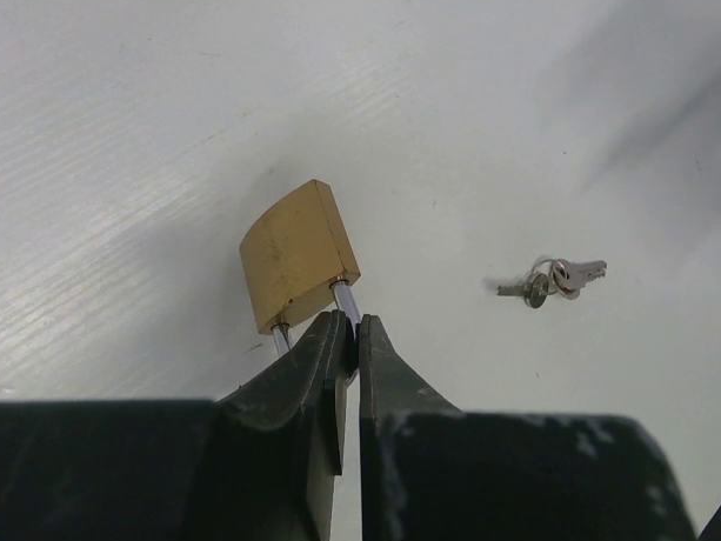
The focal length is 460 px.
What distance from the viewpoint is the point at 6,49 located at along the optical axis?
0.162m

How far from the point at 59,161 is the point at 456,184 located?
6.73 inches

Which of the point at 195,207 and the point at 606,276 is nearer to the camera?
the point at 195,207

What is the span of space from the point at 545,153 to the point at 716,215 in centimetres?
15.6

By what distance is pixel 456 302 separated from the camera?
9.18 inches

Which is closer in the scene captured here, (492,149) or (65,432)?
(65,432)

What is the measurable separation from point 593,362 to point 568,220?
8.6cm

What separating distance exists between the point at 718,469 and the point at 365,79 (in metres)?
0.354

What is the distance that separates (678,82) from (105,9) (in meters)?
0.324

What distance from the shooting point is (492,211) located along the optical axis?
0.240 m

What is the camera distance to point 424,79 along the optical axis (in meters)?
0.223

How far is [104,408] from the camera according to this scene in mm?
35

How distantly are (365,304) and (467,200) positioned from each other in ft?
0.248

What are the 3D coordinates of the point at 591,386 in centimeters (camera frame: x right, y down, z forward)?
(13.7, 6.9, 26.9)

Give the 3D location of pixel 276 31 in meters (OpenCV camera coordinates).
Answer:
(-0.036, -0.103, 0.197)

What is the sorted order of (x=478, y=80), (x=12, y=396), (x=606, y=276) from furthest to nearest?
(x=606, y=276), (x=478, y=80), (x=12, y=396)

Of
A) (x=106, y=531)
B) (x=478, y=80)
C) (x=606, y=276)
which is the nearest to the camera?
(x=106, y=531)

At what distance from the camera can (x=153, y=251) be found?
181mm

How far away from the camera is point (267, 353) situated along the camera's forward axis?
0.199 meters

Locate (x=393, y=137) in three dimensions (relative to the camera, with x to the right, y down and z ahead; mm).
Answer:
(16, -63, 218)

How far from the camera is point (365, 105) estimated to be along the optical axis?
21.2cm

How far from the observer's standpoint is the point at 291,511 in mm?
61

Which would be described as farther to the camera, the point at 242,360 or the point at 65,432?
the point at 242,360
